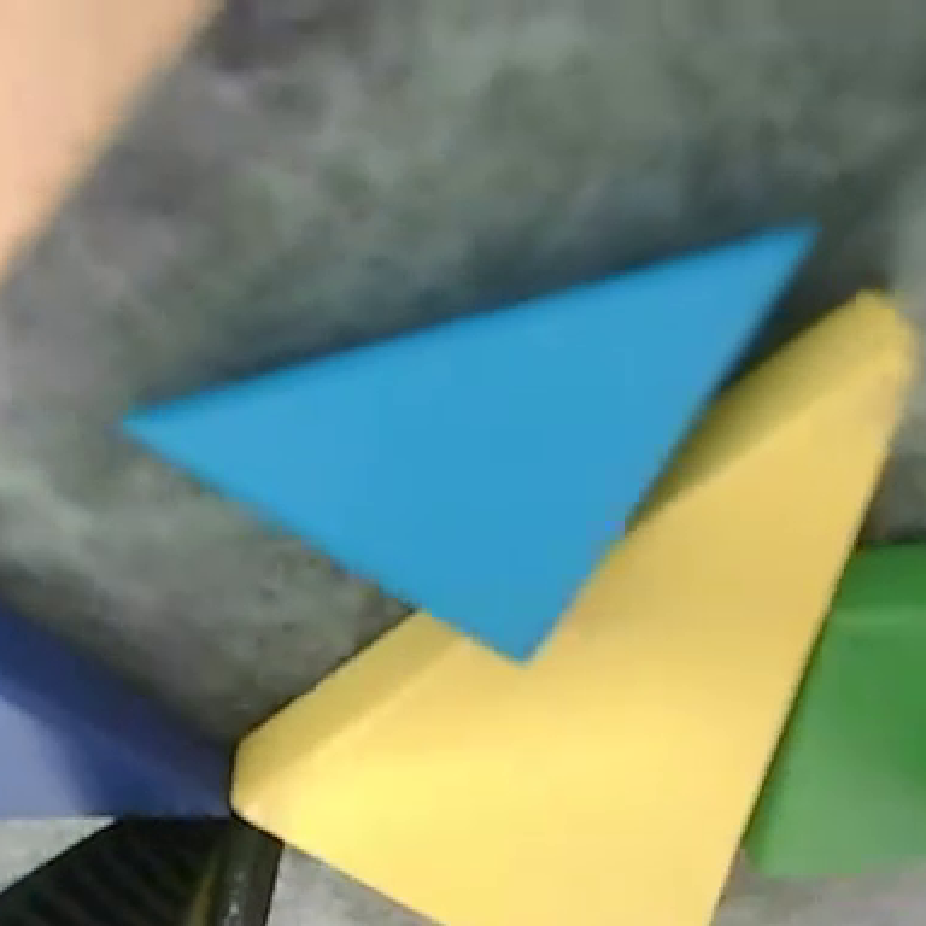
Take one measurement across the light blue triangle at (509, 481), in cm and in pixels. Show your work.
Physical size ≈ 2.5 cm
Edges: (464, 318), (551, 627)
Size in the image = sqrt((551 - 464)^2 + (627 - 318)^2) = 321 px
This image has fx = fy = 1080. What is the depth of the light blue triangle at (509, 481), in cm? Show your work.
Depth = focal length * physical size / size in the image = 1080 * 2.5 / 321 = 8.4 cm
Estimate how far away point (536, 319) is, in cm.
7.3
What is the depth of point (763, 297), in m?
0.072
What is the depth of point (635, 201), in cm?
7.4
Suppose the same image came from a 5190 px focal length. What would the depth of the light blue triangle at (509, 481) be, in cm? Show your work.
Depth = focal length * physical size / size in the image = 5190 * 2.5 / 321 = 40.4 cm
